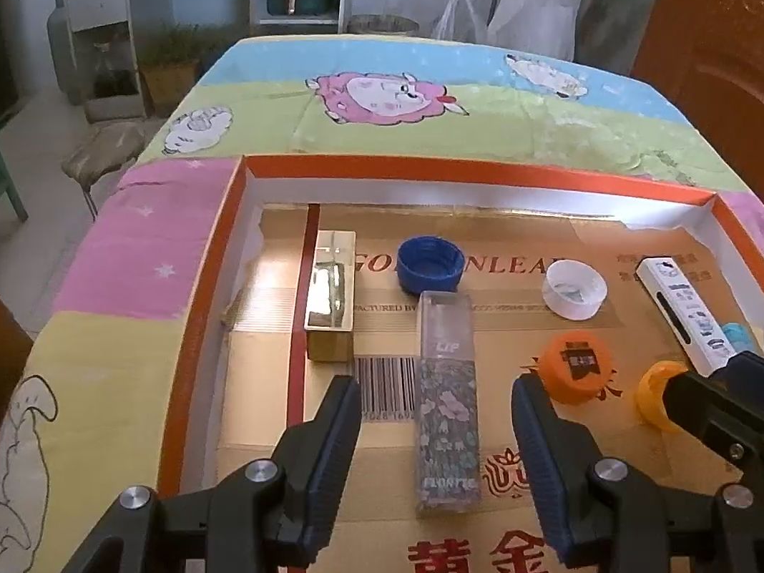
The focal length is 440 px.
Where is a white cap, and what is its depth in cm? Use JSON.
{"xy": [575, 290], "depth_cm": 19.7}
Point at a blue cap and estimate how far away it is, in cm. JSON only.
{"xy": [428, 264], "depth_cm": 20.0}
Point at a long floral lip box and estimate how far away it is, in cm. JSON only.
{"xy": [446, 408], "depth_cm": 14.0}
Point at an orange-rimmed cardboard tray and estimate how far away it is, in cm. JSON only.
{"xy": [208, 287], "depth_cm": 15.6}
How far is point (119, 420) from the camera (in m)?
0.13
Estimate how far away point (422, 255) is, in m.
0.20
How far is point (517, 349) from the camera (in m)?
0.18
